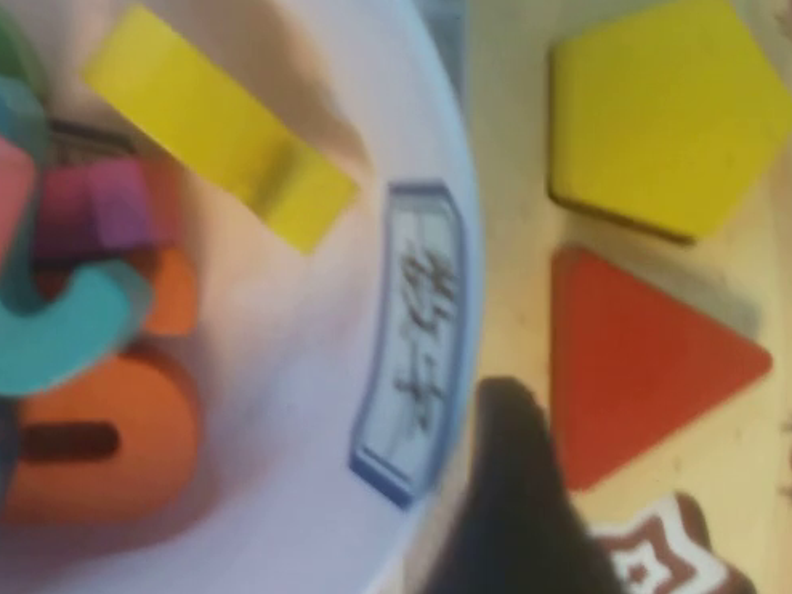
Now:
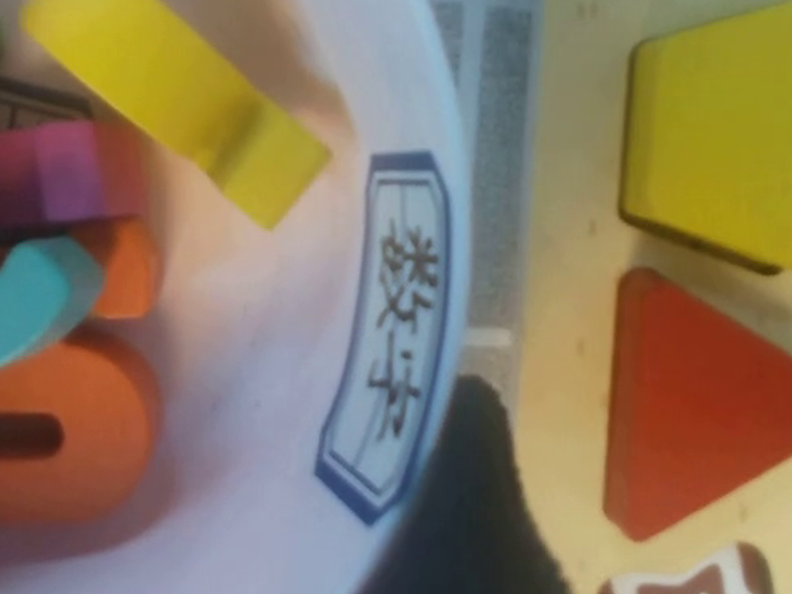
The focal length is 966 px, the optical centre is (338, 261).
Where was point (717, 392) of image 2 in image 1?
[645, 354]
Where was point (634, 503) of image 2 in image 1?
[576, 457]
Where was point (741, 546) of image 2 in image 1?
[678, 497]
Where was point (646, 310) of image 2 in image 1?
[577, 283]
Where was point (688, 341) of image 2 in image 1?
[616, 308]
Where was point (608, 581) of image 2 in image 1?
hidden
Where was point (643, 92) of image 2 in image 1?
[562, 84]
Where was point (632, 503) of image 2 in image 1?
[574, 457]
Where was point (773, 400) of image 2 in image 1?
[696, 358]
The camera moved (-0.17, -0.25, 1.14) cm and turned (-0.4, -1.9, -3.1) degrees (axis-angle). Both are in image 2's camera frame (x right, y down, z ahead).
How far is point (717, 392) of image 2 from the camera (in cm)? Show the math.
Match in image 1: (645, 354)
Lens distortion: small
Without the rotation = (645, 354) rotated by (0.4, 1.9, 3.1) degrees = (675, 366)
Shift in x = 675 - 717 = -42 px
Pixels from centre = 675 - 338 = 337 px
Depth = (focal length * move right - pixels from centre * move ahead) / shift = (966 * (-0.17) - 337 * 1.14) / (-42) = (-164.22 - 384.18) / (-42) = -548.4 / (-42) = 13.1 cm
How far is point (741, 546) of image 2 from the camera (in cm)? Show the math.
Match in image 1: (678, 497)
Lens distortion: small
Without the rotation = (678, 497) rotated by (0.4, 1.9, 3.1) degrees = (700, 512)
Shift in x = 700 - 741 = -41 px
Pixels from centre = 700 - 338 = 362 px
Depth = (focal length * move right - pixels from centre * move ahead) / shift = (966 * (-0.17) - 362 * 1.14) / (-41) = (-164.22 - 412.68) / (-41) = -576.9 / (-41) = 14.1 cm
